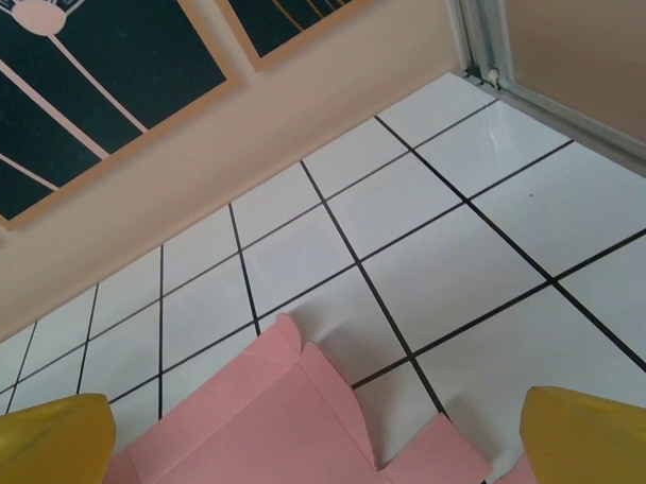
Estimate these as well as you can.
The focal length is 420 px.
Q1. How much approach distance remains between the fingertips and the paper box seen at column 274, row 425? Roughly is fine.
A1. About 14 cm

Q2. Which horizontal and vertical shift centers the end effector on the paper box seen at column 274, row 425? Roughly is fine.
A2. Left: 2 cm, down: 16 cm

